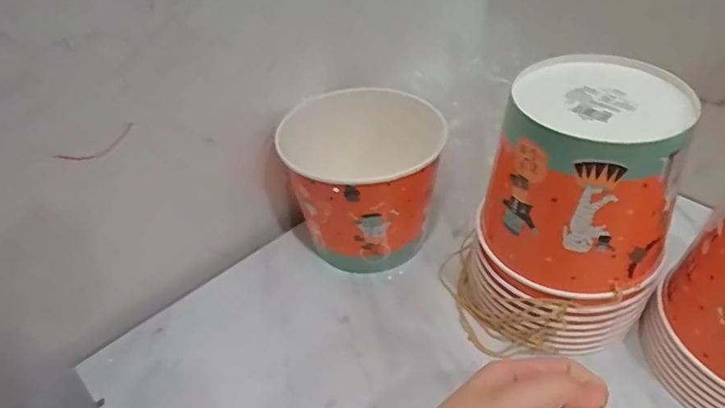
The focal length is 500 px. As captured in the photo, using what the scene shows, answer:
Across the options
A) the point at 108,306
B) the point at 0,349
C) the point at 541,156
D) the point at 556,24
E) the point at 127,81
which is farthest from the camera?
the point at 556,24

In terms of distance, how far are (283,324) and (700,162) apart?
1.578 ft

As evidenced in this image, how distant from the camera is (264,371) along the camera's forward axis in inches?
18.03

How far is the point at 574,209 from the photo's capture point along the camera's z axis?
349mm

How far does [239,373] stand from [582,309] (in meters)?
0.301

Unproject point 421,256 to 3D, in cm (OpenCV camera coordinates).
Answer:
(6.4, 5.7, 53.7)

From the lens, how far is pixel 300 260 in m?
0.545

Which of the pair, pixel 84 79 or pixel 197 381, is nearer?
pixel 84 79

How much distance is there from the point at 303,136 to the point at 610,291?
0.320m

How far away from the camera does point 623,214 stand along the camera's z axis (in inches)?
13.58

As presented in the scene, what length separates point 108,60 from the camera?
38.8 centimetres

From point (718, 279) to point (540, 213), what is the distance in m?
0.130

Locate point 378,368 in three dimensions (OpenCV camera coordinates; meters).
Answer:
(0.015, 0.145, 0.443)

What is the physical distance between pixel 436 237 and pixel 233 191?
0.225m

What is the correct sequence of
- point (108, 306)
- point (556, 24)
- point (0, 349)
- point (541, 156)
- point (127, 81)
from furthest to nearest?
point (556, 24) > point (108, 306) > point (0, 349) > point (127, 81) > point (541, 156)

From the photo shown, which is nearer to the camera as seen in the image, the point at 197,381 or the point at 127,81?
the point at 127,81

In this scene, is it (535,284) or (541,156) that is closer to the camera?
(541,156)

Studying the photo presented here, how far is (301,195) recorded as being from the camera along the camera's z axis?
1.582ft

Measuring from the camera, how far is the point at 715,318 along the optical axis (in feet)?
1.139

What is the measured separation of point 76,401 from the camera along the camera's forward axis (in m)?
0.505

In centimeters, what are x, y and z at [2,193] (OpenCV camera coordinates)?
(-27.4, -0.8, 40.5)

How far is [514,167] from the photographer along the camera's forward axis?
0.373m
